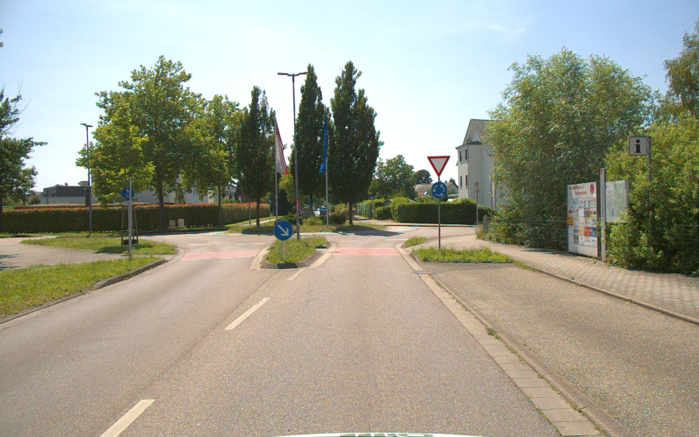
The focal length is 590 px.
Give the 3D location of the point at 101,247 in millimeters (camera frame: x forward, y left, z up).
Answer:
(29543, 12755, -1555)

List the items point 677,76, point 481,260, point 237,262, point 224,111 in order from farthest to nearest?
point 224,111 > point 677,76 > point 237,262 > point 481,260

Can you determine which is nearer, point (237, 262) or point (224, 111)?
point (237, 262)

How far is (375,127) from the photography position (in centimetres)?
4298

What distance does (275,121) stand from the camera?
1636 inches

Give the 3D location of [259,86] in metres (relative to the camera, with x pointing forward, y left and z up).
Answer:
(43.75, 7.14, 9.08)

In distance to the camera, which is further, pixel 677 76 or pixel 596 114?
pixel 677 76

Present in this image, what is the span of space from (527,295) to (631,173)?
6706 millimetres

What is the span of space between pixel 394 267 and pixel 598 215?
592cm

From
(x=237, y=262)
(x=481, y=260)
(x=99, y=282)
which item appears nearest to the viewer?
(x=99, y=282)

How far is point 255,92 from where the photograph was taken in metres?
43.5

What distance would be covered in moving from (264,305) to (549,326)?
458 cm

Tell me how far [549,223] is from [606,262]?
6.99 m

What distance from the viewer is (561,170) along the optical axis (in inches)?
777

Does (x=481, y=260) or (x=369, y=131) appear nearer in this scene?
(x=481, y=260)

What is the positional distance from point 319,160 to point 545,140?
92.3 ft

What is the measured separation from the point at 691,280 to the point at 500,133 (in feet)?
41.7

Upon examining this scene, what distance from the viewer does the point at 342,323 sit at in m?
8.26

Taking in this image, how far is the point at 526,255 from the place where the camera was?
18.2 meters

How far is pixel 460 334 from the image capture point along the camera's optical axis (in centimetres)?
766

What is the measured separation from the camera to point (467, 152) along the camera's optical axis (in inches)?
2586

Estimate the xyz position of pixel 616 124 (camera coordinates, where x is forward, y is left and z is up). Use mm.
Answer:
(20379, -9066, 2986)

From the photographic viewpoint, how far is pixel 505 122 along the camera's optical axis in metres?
21.6
